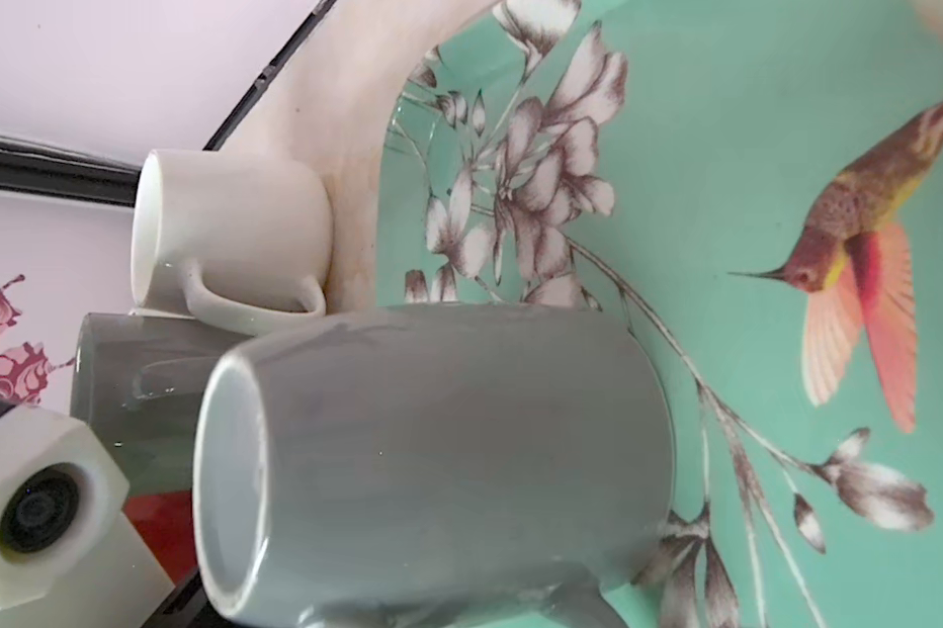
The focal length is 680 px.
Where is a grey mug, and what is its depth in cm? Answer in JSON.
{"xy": [436, 456], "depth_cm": 15.3}
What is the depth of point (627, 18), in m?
0.219
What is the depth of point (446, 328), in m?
0.171
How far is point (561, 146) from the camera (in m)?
0.239
